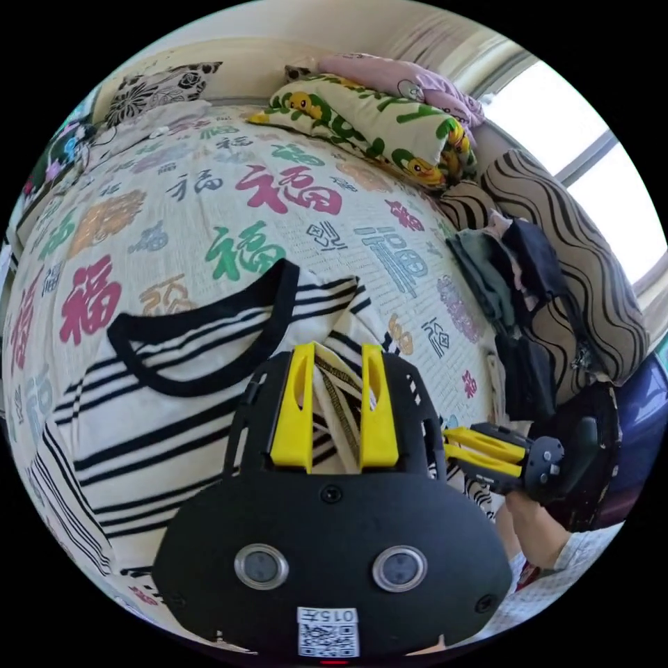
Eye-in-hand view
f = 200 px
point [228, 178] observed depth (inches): 12.5
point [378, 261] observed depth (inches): 15.0
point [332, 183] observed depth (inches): 17.8
